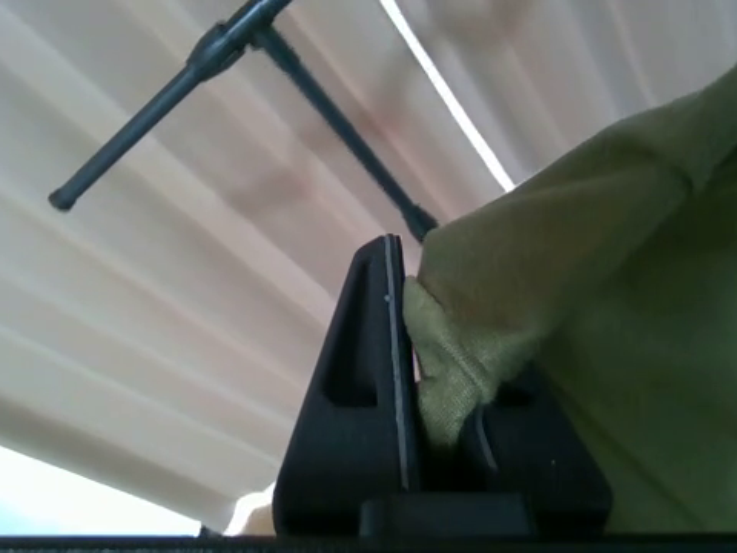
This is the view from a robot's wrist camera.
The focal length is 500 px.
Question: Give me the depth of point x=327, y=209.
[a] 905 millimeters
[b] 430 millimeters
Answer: a

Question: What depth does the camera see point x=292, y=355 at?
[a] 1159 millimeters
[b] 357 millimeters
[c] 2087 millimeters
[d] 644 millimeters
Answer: a

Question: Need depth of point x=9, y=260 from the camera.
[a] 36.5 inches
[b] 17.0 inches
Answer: a

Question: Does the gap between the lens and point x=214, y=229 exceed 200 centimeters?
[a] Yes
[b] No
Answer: b

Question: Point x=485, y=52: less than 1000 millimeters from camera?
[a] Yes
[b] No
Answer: a

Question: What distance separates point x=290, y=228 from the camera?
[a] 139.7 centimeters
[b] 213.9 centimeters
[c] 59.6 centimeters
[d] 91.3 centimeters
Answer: d

